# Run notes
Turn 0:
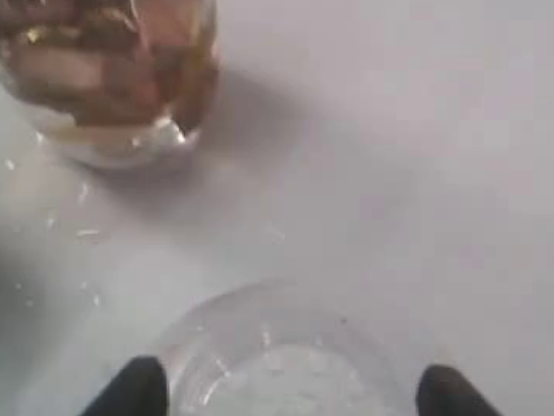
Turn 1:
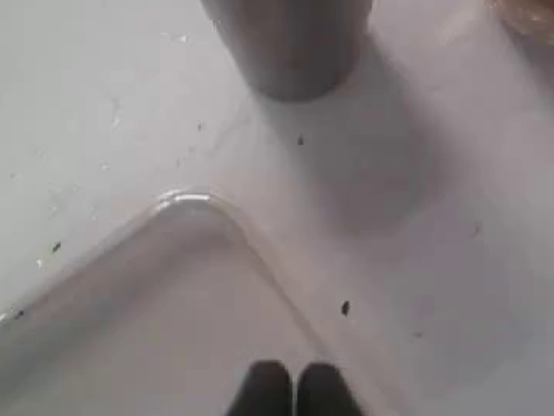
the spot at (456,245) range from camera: 32 centimetres
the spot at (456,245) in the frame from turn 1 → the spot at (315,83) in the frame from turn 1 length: 9 centimetres
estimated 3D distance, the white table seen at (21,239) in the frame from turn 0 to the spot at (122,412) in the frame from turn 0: 19 centimetres
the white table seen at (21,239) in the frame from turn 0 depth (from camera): 28 centimetres
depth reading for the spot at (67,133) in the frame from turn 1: 35 centimetres
